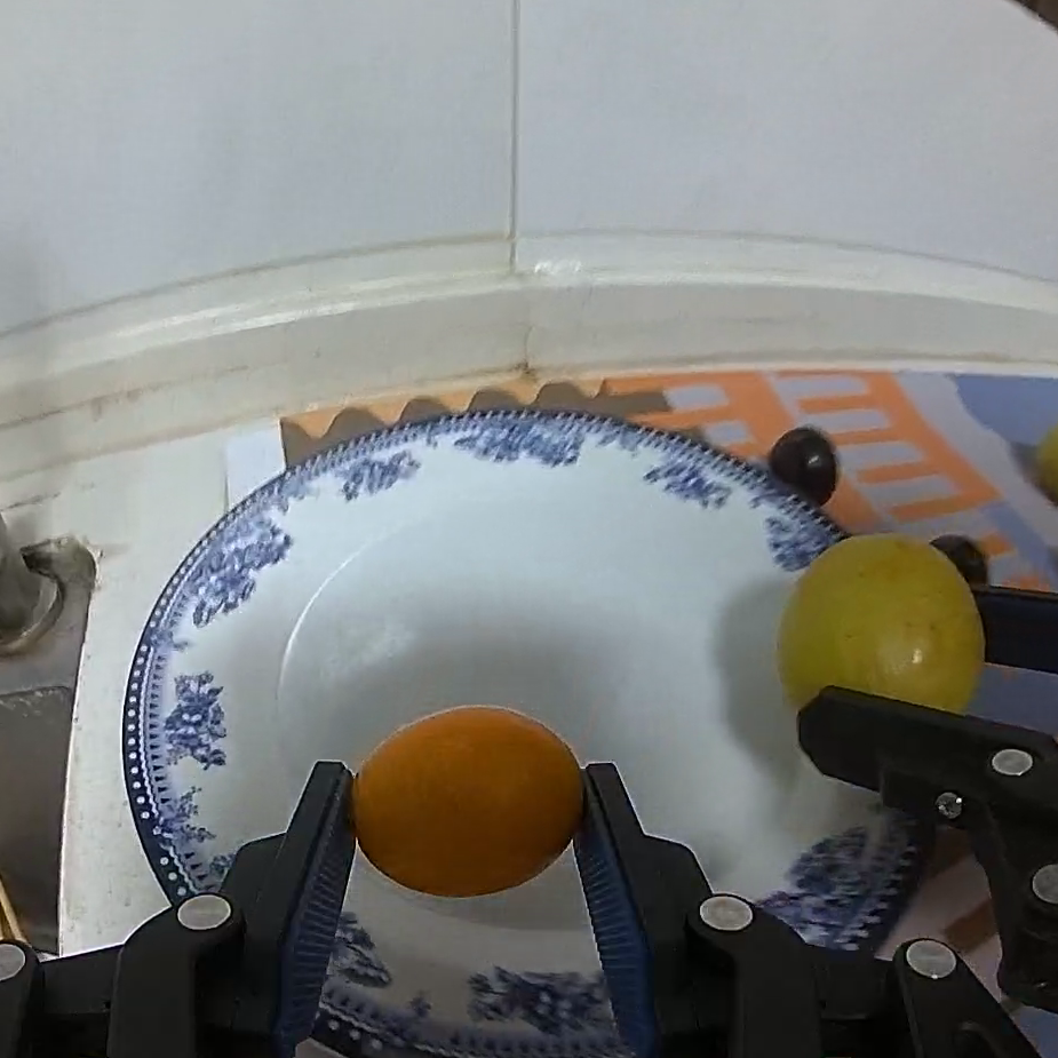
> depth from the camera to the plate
207 mm
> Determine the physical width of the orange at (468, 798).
36 mm
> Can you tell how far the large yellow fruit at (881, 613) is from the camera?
120 mm
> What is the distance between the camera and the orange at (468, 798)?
102 mm
